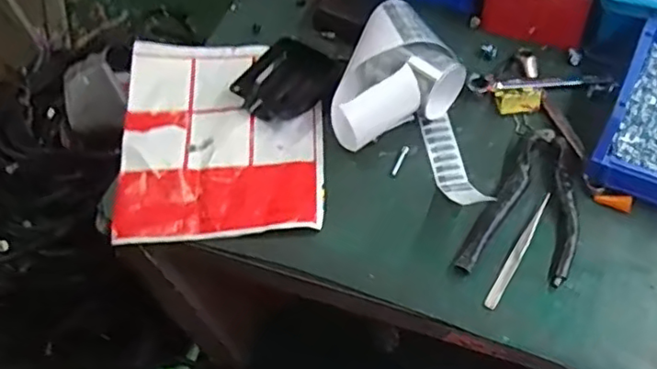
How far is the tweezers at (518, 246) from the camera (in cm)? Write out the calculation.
Edge pixels: (549, 192), (488, 308)
Real size across the line of sight ≈ 11.8 cm
Size in pixels = √((549 − 488)² + (308 − 192)²) = 131 px
Focal length ≈ 610 px
Depth = focal length × real size ÷ size in pixels = 610 × 11.8 ÷ 131 = 54.9 cm
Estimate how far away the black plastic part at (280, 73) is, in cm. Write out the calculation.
Edge pixels: (253, 116), (320, 51)
Real size across the line of sight ≈ 9.9 cm
Size in pixels = √((320 − 253)² + (116 − 51)²) = 93 px
Depth = focal length × real size ÷ size in pixels = 610 × 9.9 ÷ 93 = 64.9 cm
